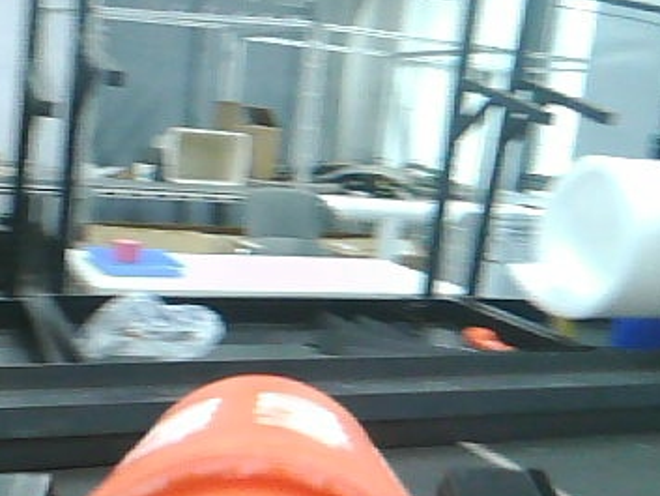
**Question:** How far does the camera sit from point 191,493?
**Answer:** 0.3 ft

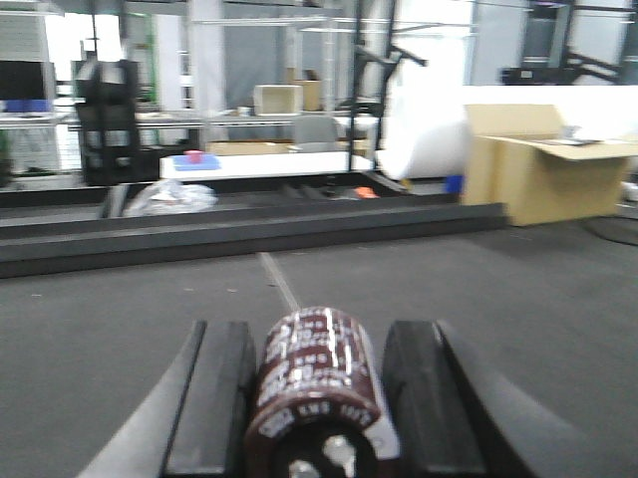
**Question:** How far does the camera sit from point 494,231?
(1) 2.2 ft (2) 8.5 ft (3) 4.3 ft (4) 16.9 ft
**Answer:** 3

